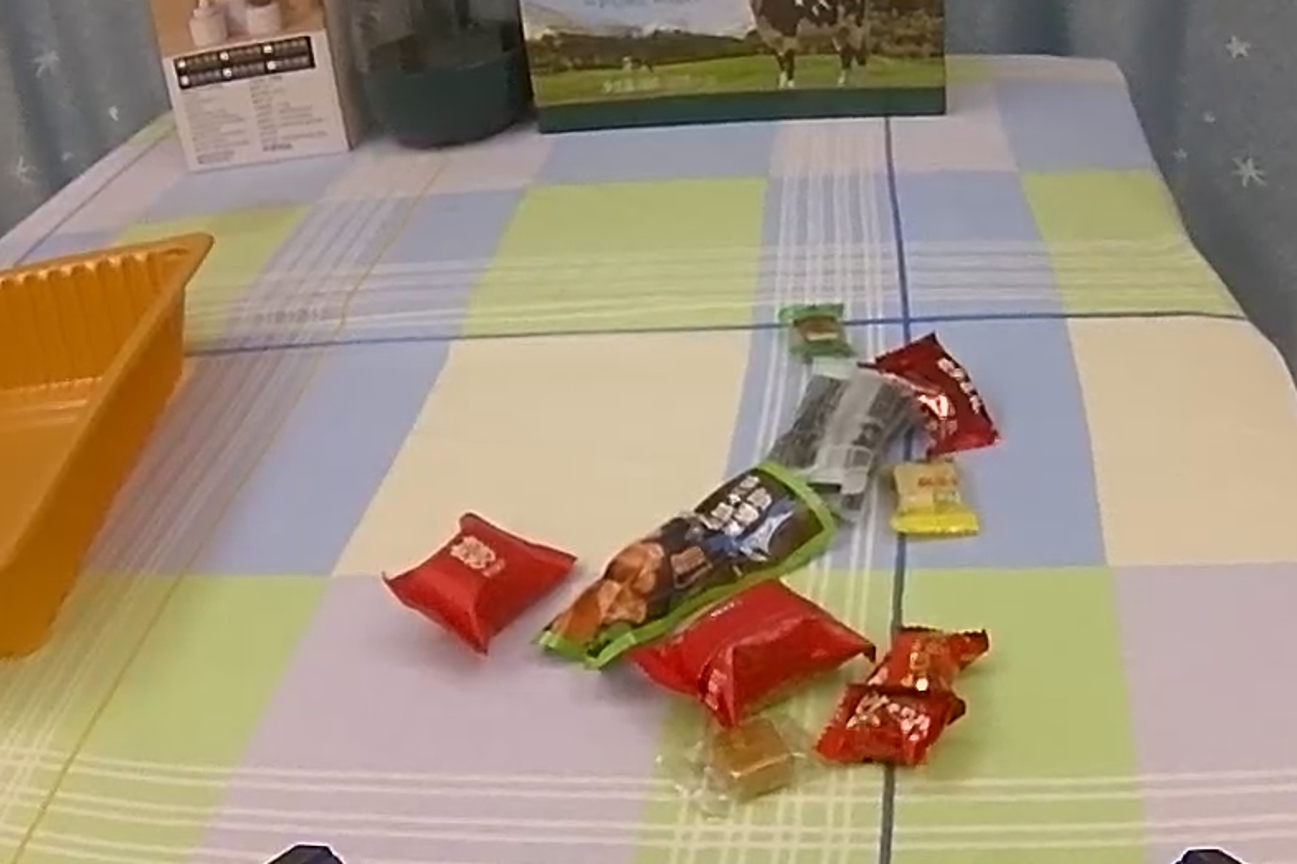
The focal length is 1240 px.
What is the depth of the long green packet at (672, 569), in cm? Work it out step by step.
True span: about 11.2 cm
Opposite edges: (539, 638), (818, 494)
Apparent span = sqrt((818 - 539)^2 + (638 - 494)^2) = 314 px
Depth = focal length * true span / apparent span = 1240 * 11.2 / 314 = 44.2 cm
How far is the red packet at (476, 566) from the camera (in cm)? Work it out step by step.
True span: about 3.6 cm
Opposite edges: (451, 539), (520, 615)
Apparent span = sqrt((520 - 451)^2 + (615 - 539)^2) = 103 px
Depth = focal length * true span / apparent span = 1240 * 3.6 / 103 = 43.3 cm
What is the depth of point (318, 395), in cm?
56.1
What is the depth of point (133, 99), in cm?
101.9
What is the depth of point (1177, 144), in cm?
95.5
